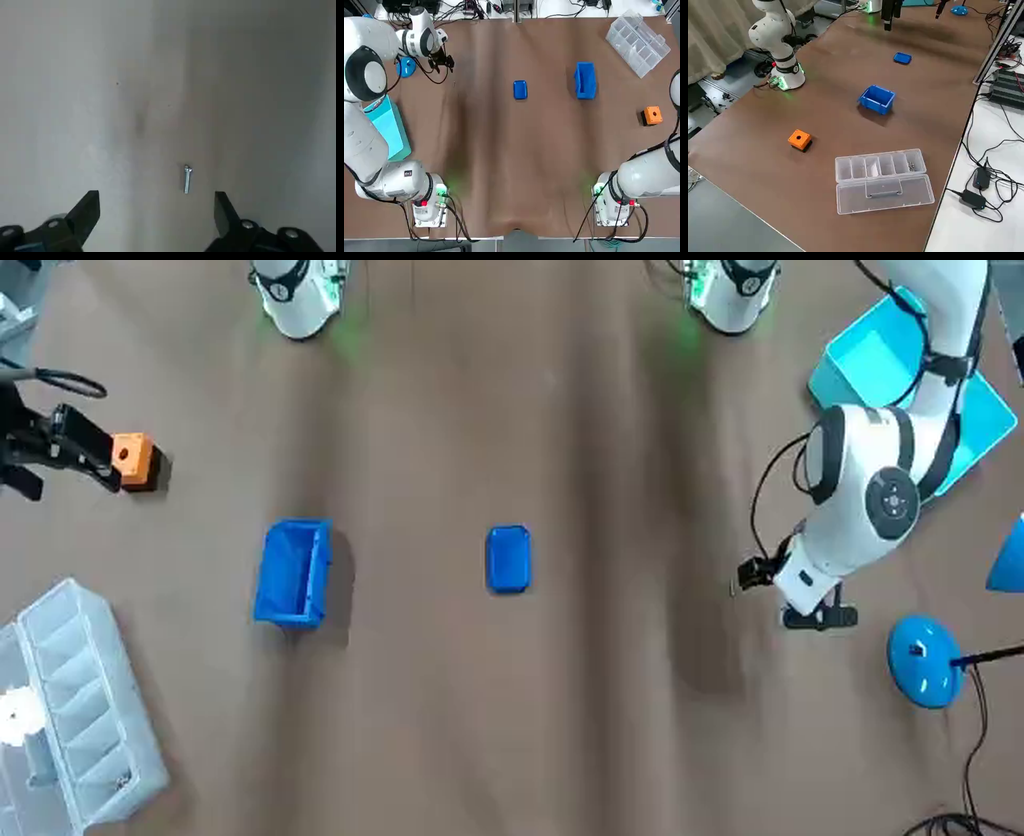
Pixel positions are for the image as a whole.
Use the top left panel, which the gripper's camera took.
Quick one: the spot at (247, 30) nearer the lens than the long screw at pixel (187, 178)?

yes

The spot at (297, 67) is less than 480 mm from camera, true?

yes

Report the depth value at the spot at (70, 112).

216 mm

